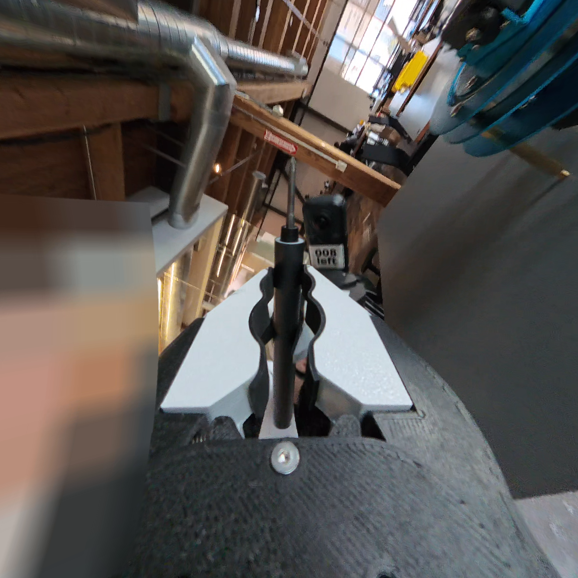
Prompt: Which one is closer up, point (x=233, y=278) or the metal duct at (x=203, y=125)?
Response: the metal duct at (x=203, y=125)

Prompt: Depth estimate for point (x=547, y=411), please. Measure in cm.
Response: 10.1 cm

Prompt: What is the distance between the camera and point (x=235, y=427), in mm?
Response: 59 mm

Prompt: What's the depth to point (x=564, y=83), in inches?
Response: 4.4 in

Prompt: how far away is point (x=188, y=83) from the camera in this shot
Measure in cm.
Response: 239.2 cm

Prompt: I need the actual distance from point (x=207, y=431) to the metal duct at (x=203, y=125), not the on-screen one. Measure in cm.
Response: 298.4 cm

